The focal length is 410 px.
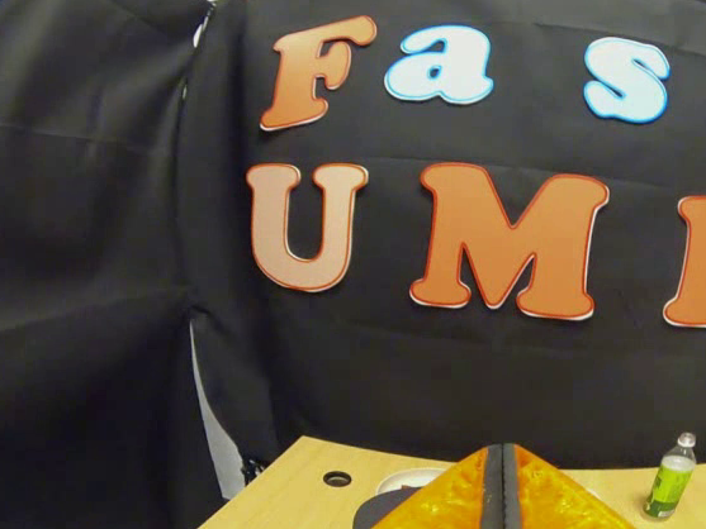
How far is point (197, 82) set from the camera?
100.2 cm

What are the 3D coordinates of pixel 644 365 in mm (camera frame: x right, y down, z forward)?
(576, 241, 641)

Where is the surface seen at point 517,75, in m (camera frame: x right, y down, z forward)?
(0.306, -0.454, 0.705)

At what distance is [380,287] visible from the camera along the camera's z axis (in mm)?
841

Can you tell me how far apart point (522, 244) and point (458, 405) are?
1.351 feet

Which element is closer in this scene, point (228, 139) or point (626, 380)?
point (626, 380)

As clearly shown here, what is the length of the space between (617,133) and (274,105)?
2.555 feet

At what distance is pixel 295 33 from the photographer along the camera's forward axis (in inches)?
35.01

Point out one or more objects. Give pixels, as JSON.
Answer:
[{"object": "small clear bottle", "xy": [669, 477]}]

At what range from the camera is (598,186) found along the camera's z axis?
651mm

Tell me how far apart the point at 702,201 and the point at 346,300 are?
0.80 m

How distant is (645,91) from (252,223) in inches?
37.46

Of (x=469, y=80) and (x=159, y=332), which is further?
(x=159, y=332)

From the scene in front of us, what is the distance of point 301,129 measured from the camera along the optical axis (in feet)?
2.93

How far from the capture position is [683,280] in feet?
1.97

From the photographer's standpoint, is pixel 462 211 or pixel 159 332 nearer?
pixel 462 211

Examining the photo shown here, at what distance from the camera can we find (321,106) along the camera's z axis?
2.847ft

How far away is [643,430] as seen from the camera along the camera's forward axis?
2.113 feet
